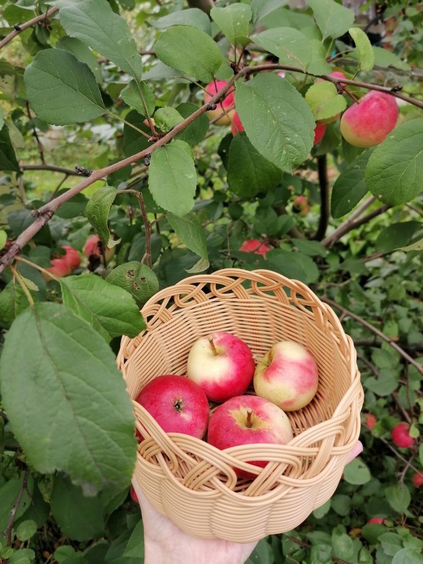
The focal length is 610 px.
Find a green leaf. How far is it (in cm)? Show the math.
Location: (276, 120)
Opposite edges: (253, 78), (300, 163)
Apparent span = √((300 - 253)² + (163 - 78)²) = 97 px
Physical span ≈ 7.1 cm
Depth = focal length × physical span / apparent span = 610 × 7.1 / 97 = 44.6 cm
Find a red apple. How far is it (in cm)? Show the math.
Location: (249, 426)
Opposite edges: (209, 427), (290, 426)
Apparent span = √((290 - 209)² + (427 - 426)²) = 81 px
Physical span ≈ 6.9 cm
Depth = focal length × physical span / apparent span = 610 × 6.9 / 81 = 52.0 cm
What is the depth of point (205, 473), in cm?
41.5
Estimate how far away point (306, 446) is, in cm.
43.2
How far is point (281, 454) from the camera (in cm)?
41.4
